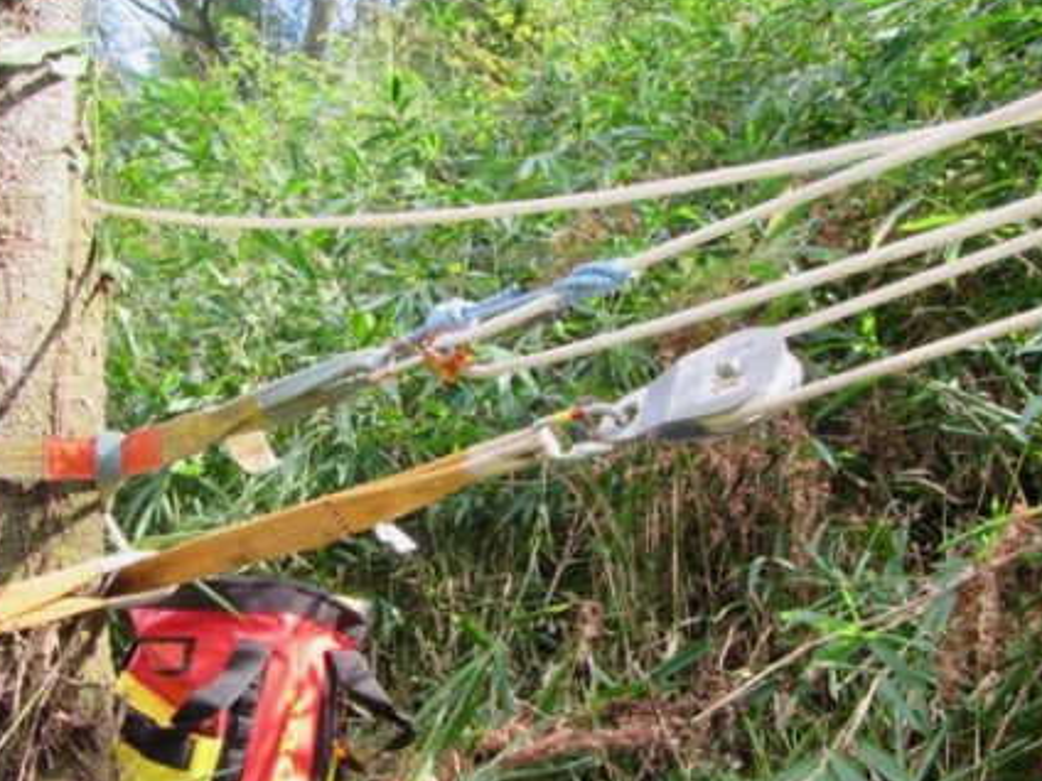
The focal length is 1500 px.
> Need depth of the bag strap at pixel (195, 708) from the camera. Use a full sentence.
In this image, the depth of the bag strap at pixel (195, 708) is roughly 1.60 meters.
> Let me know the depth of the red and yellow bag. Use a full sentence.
The distance between the lens and the red and yellow bag is 1.64 meters.
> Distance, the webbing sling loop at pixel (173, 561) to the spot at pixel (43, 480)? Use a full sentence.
The real-world distance between the webbing sling loop at pixel (173, 561) and the spot at pixel (43, 480) is approximately 0.16 meters.
